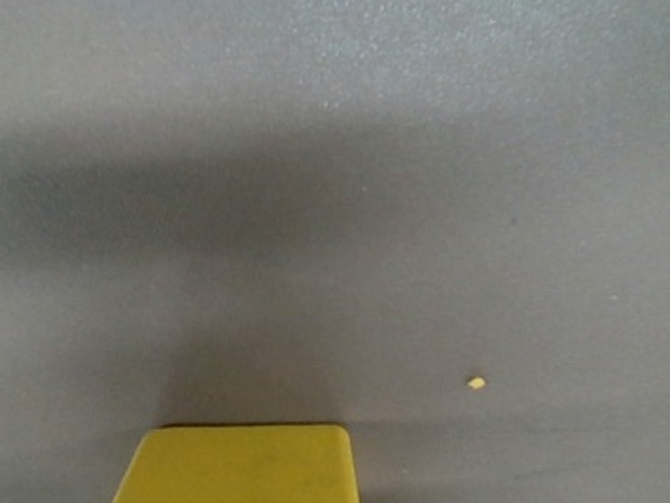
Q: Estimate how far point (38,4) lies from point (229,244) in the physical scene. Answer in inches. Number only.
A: 2.5
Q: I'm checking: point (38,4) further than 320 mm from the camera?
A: no
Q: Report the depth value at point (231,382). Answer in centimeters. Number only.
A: 17.2
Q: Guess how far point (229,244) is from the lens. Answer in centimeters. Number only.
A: 16.6
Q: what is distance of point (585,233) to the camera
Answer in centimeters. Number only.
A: 16.8
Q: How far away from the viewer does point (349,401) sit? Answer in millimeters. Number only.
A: 174
